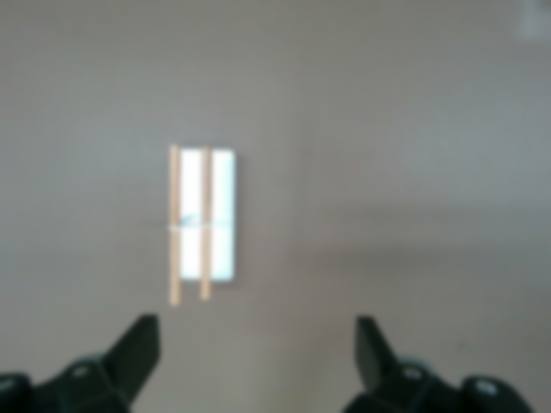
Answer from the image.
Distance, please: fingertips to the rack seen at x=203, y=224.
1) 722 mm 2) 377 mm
2
